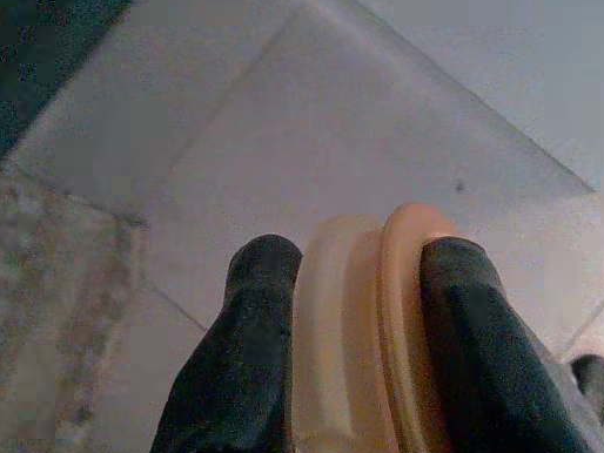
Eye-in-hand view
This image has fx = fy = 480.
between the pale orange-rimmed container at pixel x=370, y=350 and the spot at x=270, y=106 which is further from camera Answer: the spot at x=270, y=106
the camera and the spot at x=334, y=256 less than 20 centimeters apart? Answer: yes
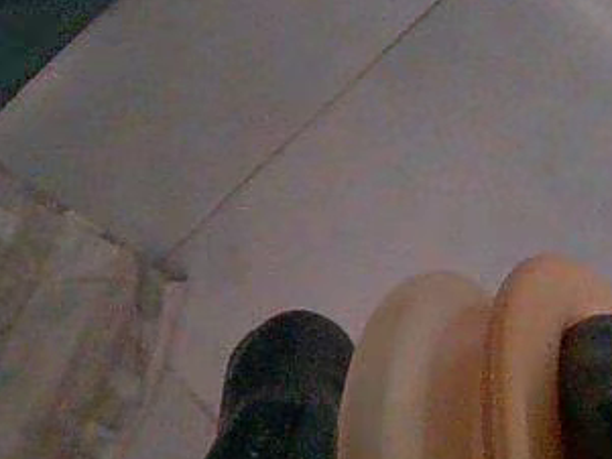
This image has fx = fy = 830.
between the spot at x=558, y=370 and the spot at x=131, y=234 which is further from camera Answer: the spot at x=131, y=234
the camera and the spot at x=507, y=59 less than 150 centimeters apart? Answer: yes
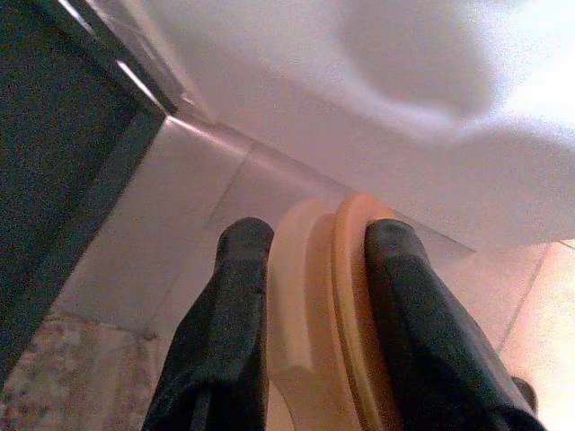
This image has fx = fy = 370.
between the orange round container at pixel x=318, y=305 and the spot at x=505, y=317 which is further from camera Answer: the spot at x=505, y=317
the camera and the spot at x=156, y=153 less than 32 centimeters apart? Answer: no
